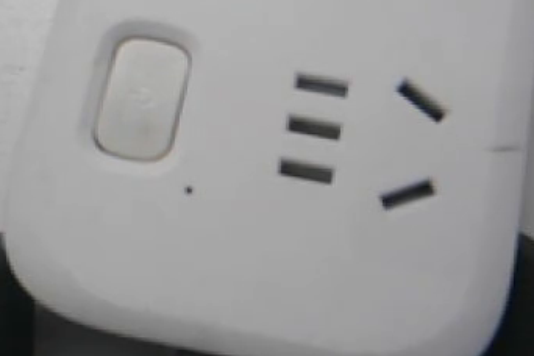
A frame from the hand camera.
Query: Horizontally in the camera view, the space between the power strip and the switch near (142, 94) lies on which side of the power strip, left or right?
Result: Left.
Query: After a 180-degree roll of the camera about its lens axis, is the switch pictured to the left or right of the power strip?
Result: Right.
